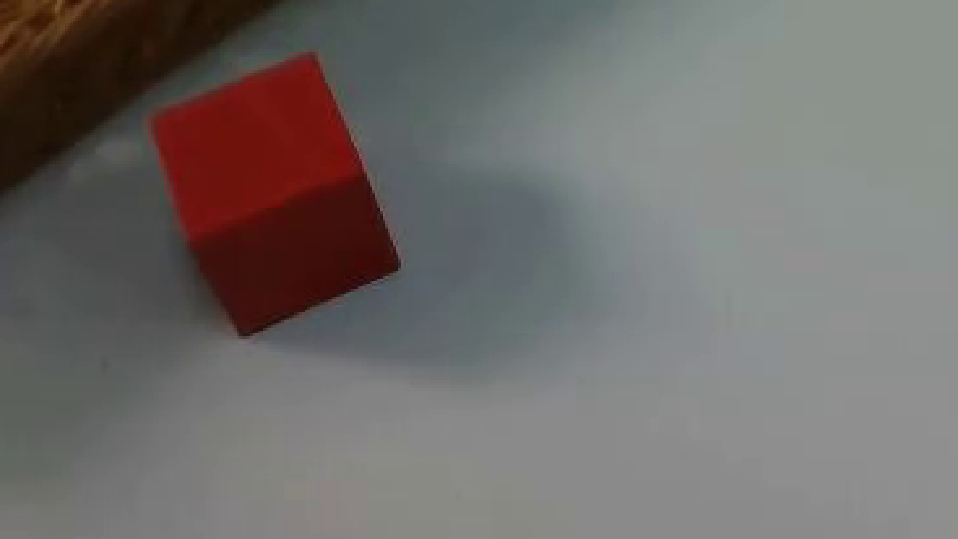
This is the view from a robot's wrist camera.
How wide is the cube, so I know how far to open the claw?
(a) 3 in
(b) 1 in
(c) 2 in
Answer:
(c)
Roughly how long would you say the cube is?
(a) 2 in
(b) 3 in
Answer:
(b)
How far is the cube from where the picture was taken?
(a) 16 in
(b) 8 in
(c) 2 in
(d) 3 in
Answer:
(a)
